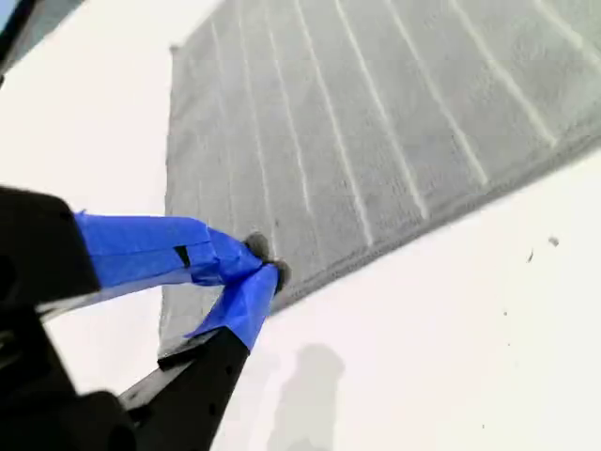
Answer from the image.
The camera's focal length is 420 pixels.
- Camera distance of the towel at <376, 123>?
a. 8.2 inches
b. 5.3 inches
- a
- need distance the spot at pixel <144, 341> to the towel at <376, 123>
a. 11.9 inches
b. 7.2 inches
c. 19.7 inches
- b
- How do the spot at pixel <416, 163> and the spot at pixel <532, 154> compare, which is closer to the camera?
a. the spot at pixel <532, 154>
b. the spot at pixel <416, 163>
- a
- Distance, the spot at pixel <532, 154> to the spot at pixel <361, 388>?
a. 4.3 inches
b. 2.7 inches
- a
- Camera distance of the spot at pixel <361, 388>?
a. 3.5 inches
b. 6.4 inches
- b
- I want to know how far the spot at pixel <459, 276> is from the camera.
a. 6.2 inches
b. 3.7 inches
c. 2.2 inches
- a
